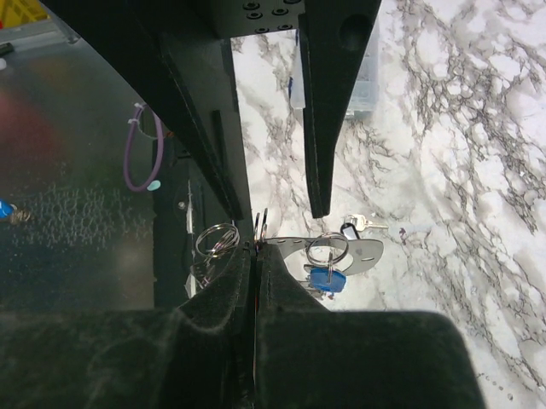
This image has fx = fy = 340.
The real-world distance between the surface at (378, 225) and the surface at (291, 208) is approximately 12.8 cm.
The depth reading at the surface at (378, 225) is 47.8 cm.
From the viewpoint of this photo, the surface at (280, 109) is 57.5 cm away.
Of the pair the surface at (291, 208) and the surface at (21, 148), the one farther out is the surface at (21, 148).
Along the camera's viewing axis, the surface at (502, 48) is 56.6 cm out.
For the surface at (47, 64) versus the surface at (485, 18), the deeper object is the surface at (47, 64).
